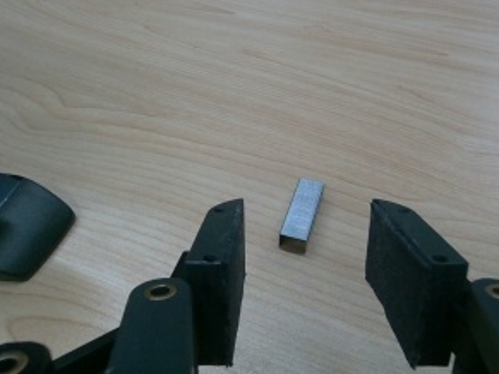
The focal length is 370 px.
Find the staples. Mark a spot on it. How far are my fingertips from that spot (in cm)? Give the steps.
Where the fingertips would meet: at (304, 227), depth ≈ 11.2 cm
Staples: at (302, 213), depth ≈ 16.9 cm
Ahead = object depth − fingertip depth = 16.9 − 11.2 = 5.7 cm
Right of the fingertips ≈ 0.3 cm
Down from the fingertips ≈ -0.3 cm
Straight-line distance = √(ahead² + right² + down²) = √(5.7² + 0.3² + (-0.3)²) = 5.7 cm
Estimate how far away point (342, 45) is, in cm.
28.6
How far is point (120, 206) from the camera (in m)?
0.184
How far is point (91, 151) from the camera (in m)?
0.208
